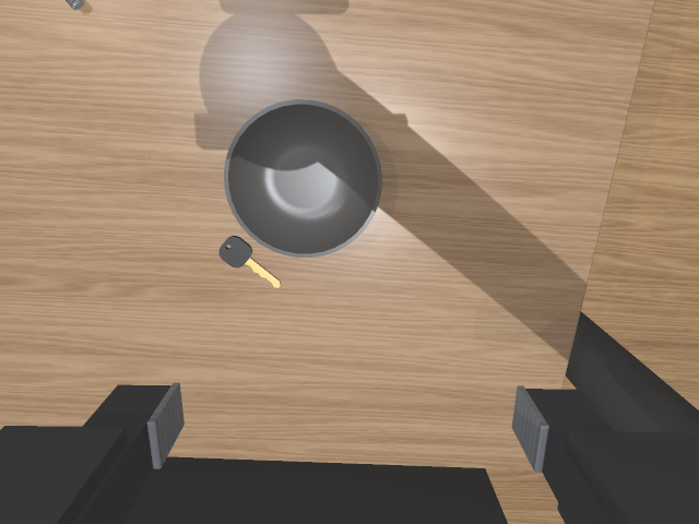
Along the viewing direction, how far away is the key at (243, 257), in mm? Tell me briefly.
The key at (243, 257) sits about 373 millimetres away.
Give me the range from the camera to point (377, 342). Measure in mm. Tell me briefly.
404 millimetres, roughly.
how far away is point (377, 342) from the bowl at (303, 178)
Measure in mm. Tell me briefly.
I'd say 150 millimetres.
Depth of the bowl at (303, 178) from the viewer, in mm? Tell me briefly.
The depth is 355 millimetres.
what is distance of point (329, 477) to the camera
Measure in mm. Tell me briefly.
Maybe 598 millimetres.
